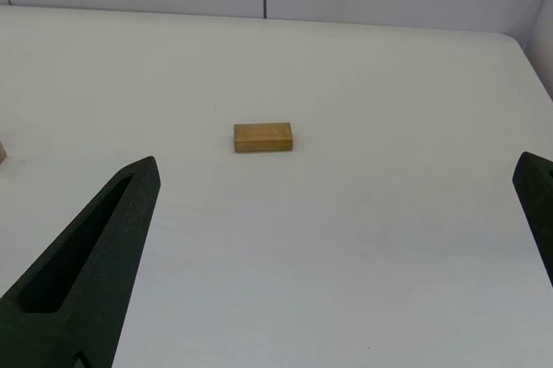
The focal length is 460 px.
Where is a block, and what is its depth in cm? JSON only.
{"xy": [258, 137], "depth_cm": 45.1}
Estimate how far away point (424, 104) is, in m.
0.518
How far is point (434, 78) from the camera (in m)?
0.559
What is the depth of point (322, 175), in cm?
43.0
